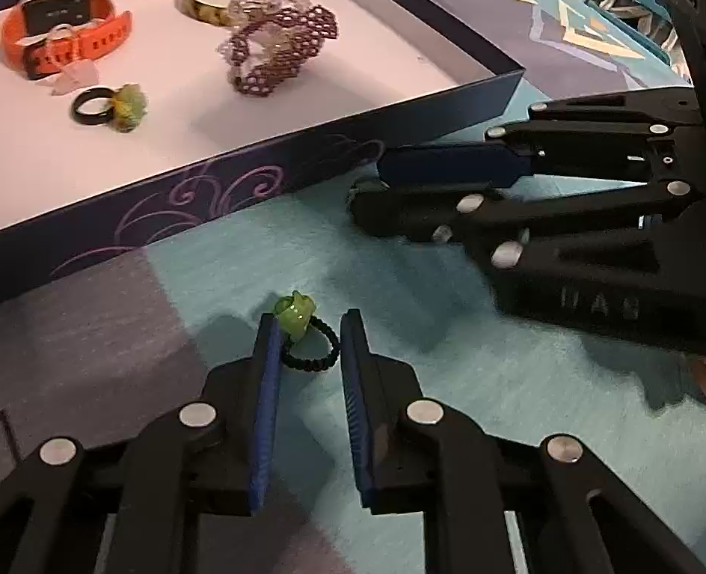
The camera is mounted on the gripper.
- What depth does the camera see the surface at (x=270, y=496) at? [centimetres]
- It's roughly 11.3 centimeters from the lens.
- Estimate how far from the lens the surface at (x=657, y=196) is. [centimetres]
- I'd say 10.3 centimeters.
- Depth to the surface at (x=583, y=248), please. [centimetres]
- 10.1 centimeters from the camera.
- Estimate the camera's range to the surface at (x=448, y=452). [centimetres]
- Looks like 7.3 centimeters.
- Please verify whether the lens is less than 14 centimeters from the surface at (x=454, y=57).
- no
